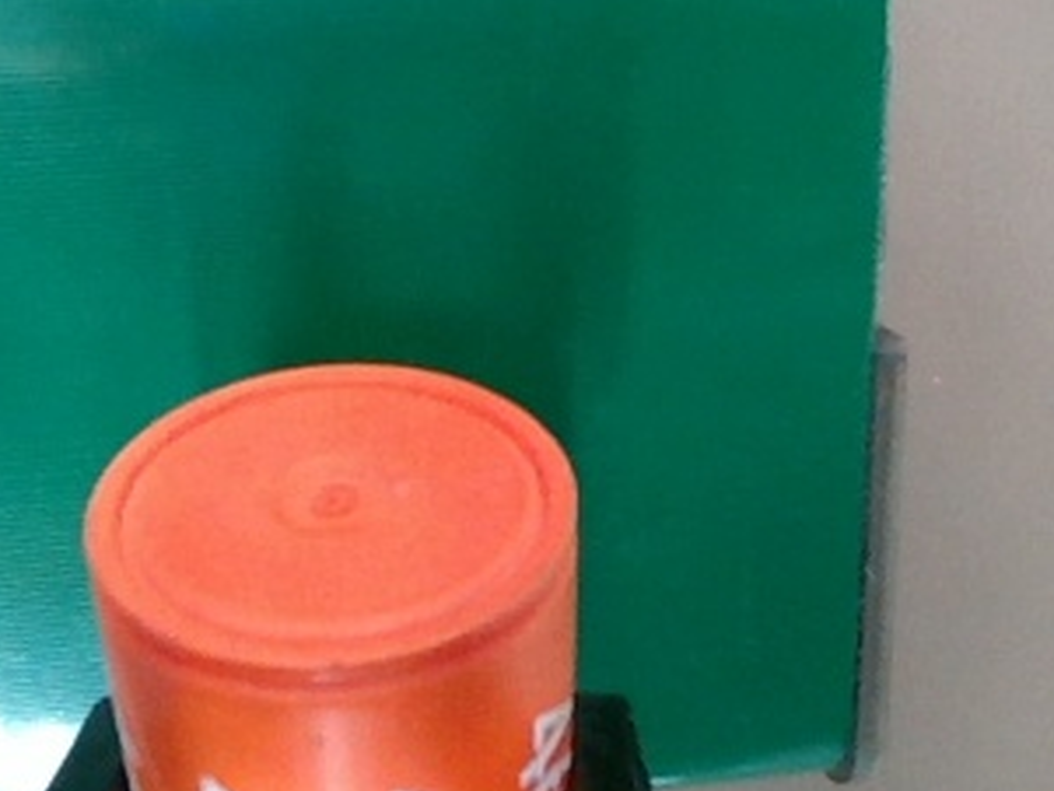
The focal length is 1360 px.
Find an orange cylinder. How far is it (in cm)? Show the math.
Location: (334, 554)
Endpoints: (120, 722), (569, 722)
Size in the image = 569 - 120 = 449 px
Real size ≈ 4.2 cm
Depth = focal length * real size / size in the image = 1360 * 4.2 / 449 = 12.7 cm
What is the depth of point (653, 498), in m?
0.207
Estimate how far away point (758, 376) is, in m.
0.203
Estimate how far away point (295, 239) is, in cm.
19.2
